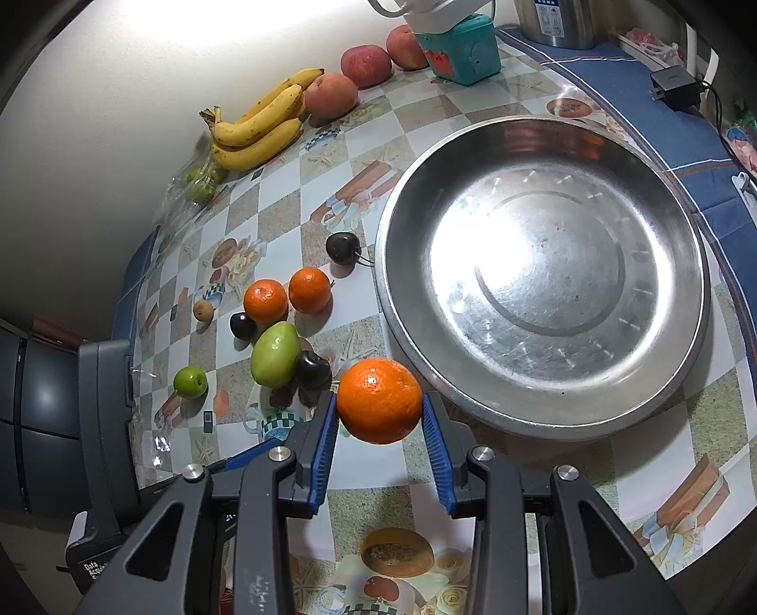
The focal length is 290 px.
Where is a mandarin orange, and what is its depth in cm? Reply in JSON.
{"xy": [379, 401], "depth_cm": 10.6}
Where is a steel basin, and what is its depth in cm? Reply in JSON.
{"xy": [543, 427], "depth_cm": 11.8}
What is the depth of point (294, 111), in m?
0.319
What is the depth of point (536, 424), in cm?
12.0
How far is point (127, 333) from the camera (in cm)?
46.7
